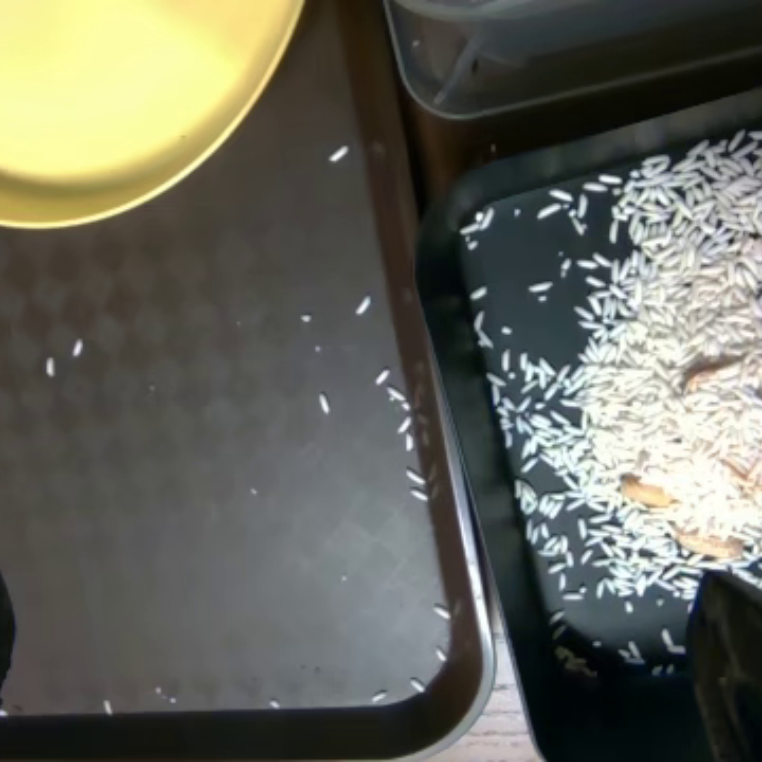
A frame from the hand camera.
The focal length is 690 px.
How deep is the black tray seen at [623, 716] relative to the fingertips, in the gripper's pointing direction?
The remaining forward travel before the fingers are even with the black tray seen at [623, 716] is 0.089 m.

With depth held fixed, what translation aligns the gripper with the black tray seen at [623, 716]?
The lateral and vertical move bringing the gripper in line with the black tray seen at [623, 716] is 0.094 m to the right and 0.127 m down.

